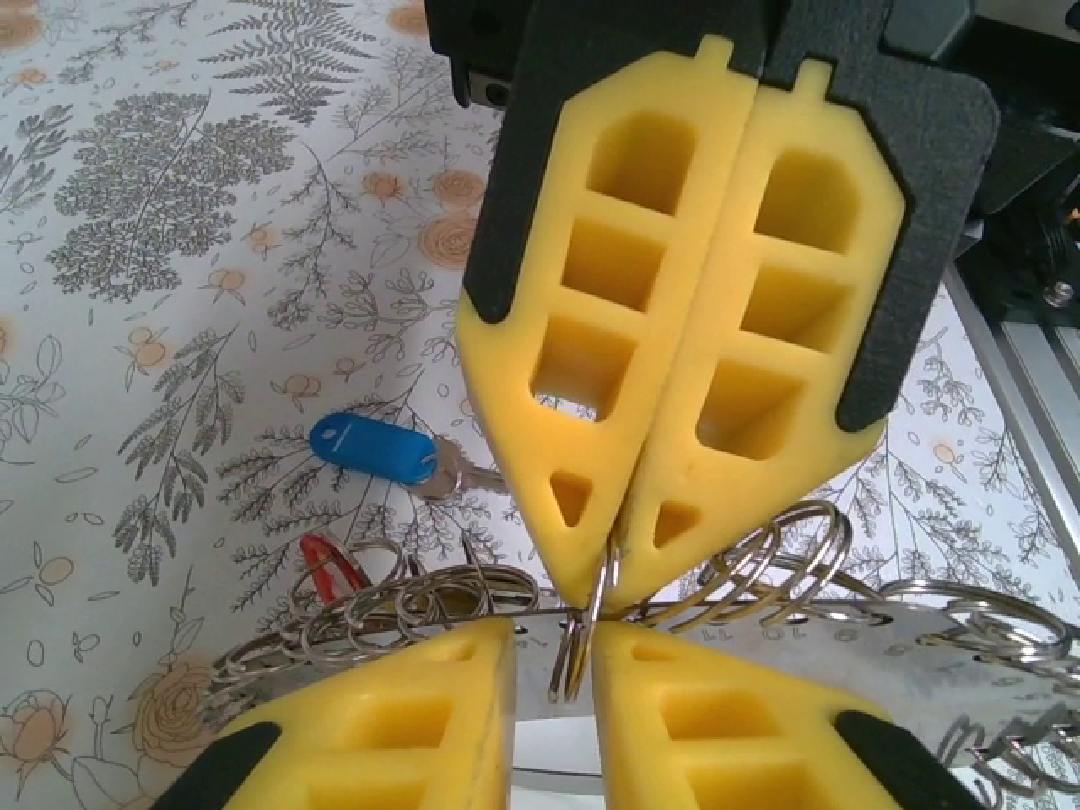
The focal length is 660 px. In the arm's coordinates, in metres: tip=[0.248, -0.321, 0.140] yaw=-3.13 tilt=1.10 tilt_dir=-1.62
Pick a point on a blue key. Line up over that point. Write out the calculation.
Blue key: at (388, 451)
Spot straight below the gripper: (558, 646)
Error right in the picture: about -0.049 m
Error up in the picture: about 0.105 m
Picture right, in the arm's axes = (cos(yaw), sin(yaw)) = (cos(-3.13), sin(-3.13)) = (-1.000, -0.012)
Picture up, in the arm's axes = (-sin(yaw), cos(yaw)) = (0.012, -1.000)
Move = error right * picture right + error up * picture up = -0.049 * (-1.000, -0.012) + 0.105 * (0.012, -1.000) = (0.050, -0.104) m
New position = tip + move = (0.248, -0.321) + (0.050, -0.104) = (0.298, -0.425) m
Distance to move = sqrt(0.050^2 + (-0.104)^2) = 0.115 m
Lined up to begin with (within 0.02 m)? 0.115 >= 0.02, so no
